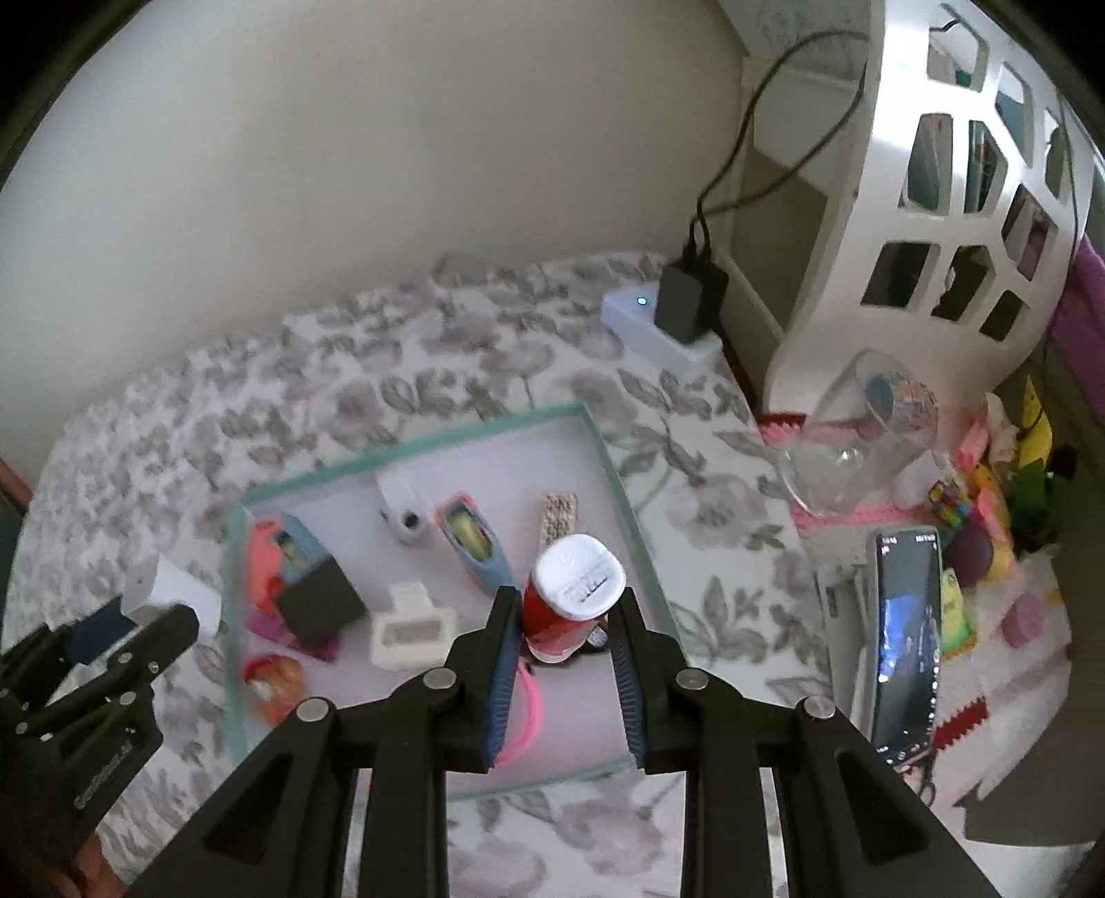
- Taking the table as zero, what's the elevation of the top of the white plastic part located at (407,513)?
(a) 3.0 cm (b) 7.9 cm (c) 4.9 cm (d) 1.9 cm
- (c)
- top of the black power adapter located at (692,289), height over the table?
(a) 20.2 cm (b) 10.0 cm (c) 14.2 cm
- (b)
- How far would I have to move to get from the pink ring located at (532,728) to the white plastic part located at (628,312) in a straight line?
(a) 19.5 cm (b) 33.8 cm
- (b)
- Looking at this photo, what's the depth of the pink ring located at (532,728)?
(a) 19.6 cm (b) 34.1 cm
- (a)
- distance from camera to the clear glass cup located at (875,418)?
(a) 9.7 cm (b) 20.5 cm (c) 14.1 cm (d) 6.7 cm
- (b)
